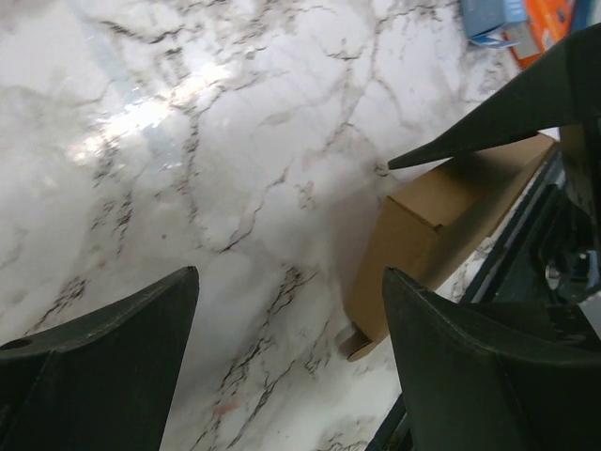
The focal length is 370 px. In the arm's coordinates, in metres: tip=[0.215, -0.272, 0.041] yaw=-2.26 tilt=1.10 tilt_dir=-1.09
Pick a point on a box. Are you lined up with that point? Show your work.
Box: at (433, 223)
Going straight down, the gripper lands at: (253, 274)
Offset right in the picture ≈ 0.040 m
Offset up in the picture ≈ 0.020 m
Picture right, in the arm's axes = (cos(yaw), sin(yaw)) = (cos(-2.26), sin(-2.26)) = (-0.636, -0.772)
Picture up, in the arm's axes = (-sin(yaw), cos(yaw)) = (0.772, -0.636)
Move = offset right × picture right + offset up × picture up = 0.040 × (-0.636, -0.772) + 0.020 × (0.772, -0.636) = (-0.010, -0.044) m
New position = tip + move = (0.215, -0.272) + (-0.010, -0.044) = (0.205, -0.316) m
Distance to move = √((-0.010)² + (-0.044)²) = 0.045 m
Lined up (within 0.02 m)? 0.045 ≥ 0.02, so no
